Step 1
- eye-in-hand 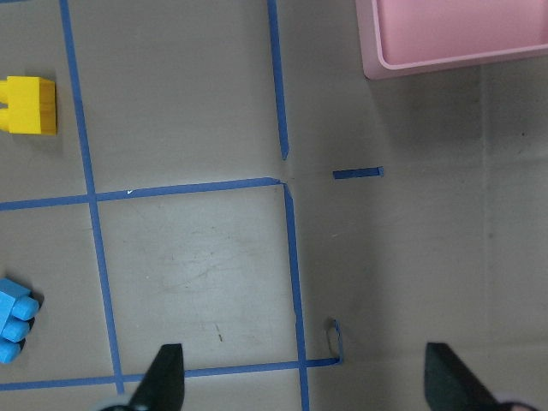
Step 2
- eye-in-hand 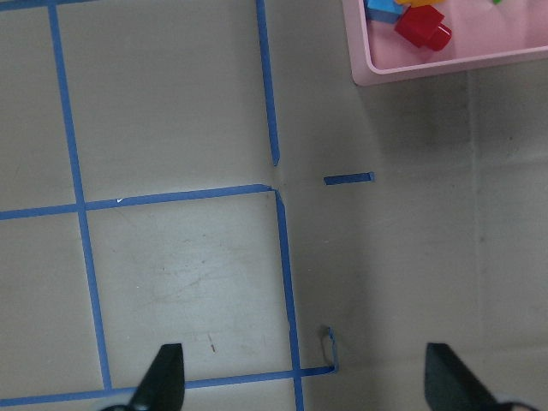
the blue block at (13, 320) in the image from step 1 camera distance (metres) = 0.482
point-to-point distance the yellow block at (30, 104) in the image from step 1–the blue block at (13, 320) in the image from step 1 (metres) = 0.261
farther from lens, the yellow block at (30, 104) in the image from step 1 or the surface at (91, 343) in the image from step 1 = surface at (91, 343) in the image from step 1
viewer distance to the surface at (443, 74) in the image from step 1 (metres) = 0.464
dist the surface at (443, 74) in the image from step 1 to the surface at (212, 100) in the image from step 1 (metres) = 0.273
